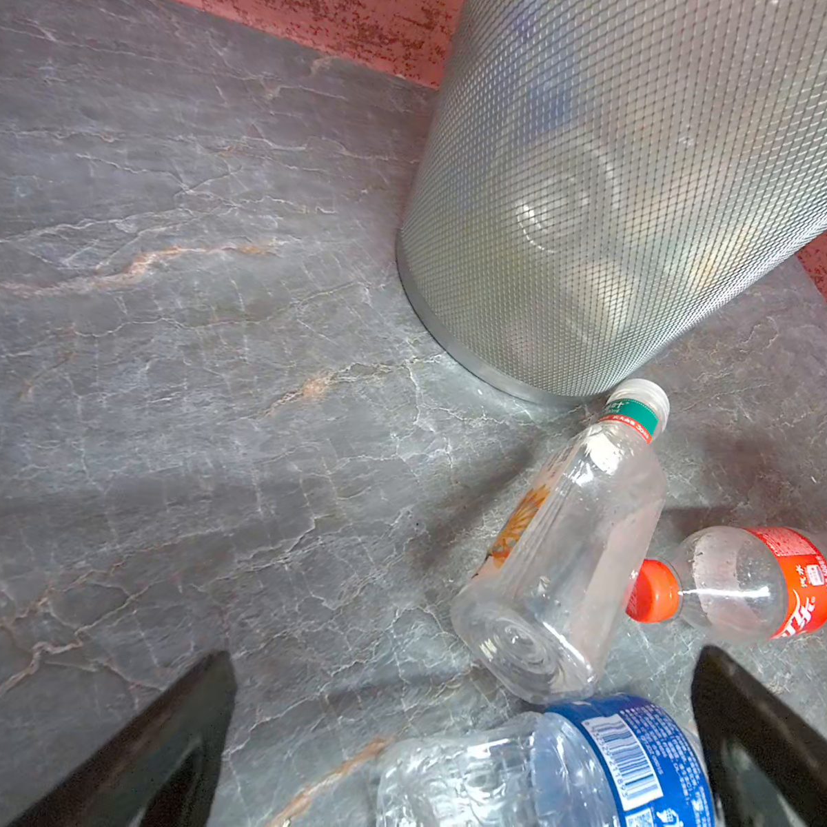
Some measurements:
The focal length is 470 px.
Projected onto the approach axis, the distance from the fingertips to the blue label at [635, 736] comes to 49 mm.
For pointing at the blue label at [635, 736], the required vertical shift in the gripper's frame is down.
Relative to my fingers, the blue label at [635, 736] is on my right.
